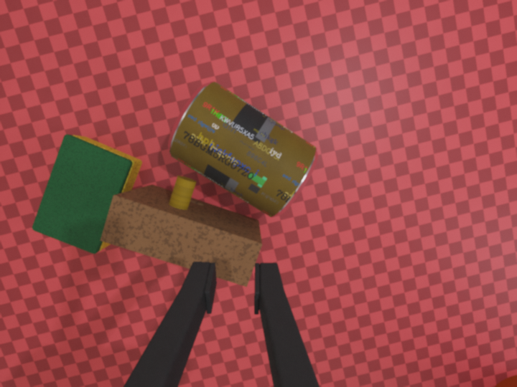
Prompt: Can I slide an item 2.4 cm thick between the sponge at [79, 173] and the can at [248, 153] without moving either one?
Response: yes

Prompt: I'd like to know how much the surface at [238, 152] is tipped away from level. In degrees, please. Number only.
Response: 4

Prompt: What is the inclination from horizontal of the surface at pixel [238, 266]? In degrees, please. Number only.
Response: 0

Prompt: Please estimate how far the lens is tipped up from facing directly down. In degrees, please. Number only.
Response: 8

